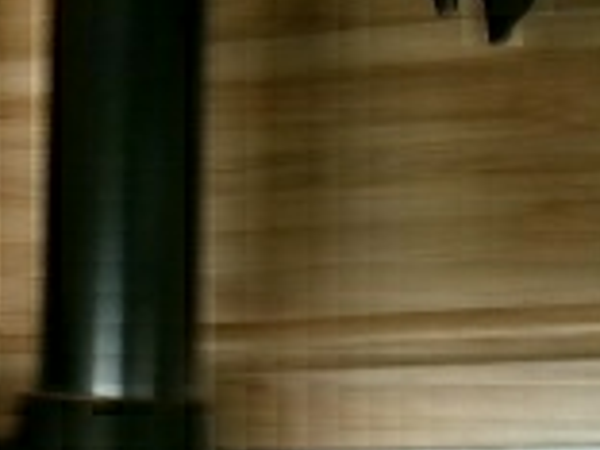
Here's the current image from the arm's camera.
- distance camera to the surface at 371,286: 22.1 centimeters
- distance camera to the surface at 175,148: 15.6 centimeters
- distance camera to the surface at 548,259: 21.6 centimeters
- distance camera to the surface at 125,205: 15.3 centimeters
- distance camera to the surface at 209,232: 22.6 centimeters
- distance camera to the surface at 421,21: 22.3 centimeters
